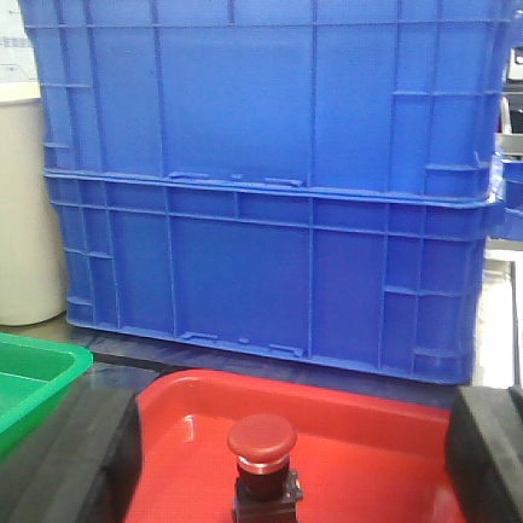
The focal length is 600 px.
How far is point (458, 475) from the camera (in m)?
0.10
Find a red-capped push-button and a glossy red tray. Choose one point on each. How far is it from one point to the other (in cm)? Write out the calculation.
Red-capped push-button: pixel (265, 489), depth ≈ 32.2 cm
Glossy red tray: pixel (372, 417), depth ≈ 42.9 cm
Difference in the image plane ≈ 7.2 cm
Depth difference = 42.9 − 32.2 = 10.7 cm
Distance = √(difference in the image plane² + depth difference²) = √(7.2² + 10.7²) = 12.9 cm
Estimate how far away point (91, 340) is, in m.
0.60
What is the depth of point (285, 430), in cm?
32.6
